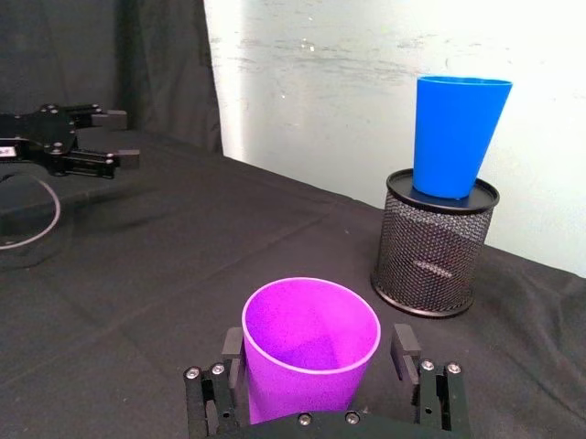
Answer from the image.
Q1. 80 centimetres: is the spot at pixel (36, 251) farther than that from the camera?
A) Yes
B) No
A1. B) No

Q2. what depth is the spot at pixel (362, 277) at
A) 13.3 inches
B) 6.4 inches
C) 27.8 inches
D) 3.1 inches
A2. A) 13.3 inches

